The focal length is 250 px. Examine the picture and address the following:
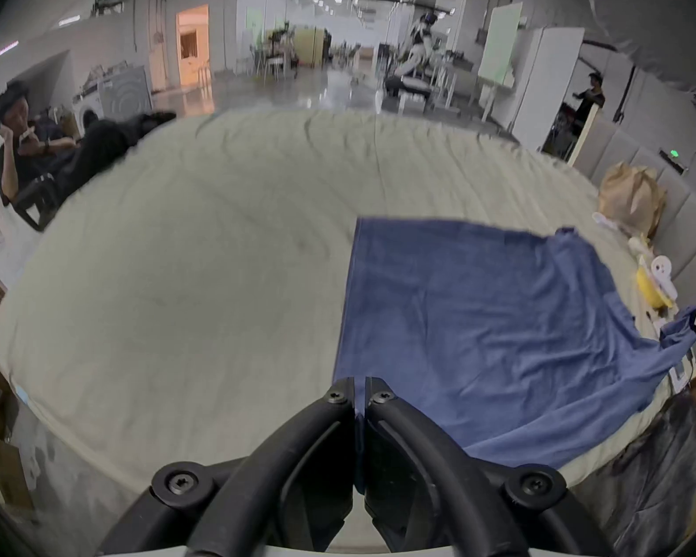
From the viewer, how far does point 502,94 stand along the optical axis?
275.3 cm

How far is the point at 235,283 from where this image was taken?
295mm

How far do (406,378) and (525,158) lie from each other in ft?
3.343

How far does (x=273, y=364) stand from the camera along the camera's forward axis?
0.781 feet

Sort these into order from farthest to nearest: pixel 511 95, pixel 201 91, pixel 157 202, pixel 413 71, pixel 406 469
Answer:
pixel 201 91, pixel 413 71, pixel 511 95, pixel 157 202, pixel 406 469

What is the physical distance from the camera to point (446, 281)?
32.3cm

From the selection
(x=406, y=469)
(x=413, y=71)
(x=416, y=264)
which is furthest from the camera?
(x=413, y=71)

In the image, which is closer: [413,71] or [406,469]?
[406,469]

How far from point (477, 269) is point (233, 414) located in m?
0.363

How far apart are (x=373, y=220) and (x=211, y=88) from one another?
18.980 ft

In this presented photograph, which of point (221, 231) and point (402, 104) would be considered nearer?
point (221, 231)

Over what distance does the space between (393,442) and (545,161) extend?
49.73 inches

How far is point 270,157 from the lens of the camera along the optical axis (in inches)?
20.39

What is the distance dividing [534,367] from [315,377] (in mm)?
268

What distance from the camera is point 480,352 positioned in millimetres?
260

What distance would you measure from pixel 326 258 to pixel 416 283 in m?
0.122

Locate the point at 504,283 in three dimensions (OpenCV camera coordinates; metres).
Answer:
(0.236, 0.009, 0.332)

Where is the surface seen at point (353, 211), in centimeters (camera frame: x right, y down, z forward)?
(0.9, -11.1, 40.5)

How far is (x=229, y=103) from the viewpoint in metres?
2.869

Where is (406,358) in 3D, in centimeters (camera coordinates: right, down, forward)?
(6.1, 8.5, 25.2)

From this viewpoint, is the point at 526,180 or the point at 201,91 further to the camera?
the point at 201,91

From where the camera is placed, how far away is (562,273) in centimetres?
36.2

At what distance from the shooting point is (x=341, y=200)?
0.420 metres
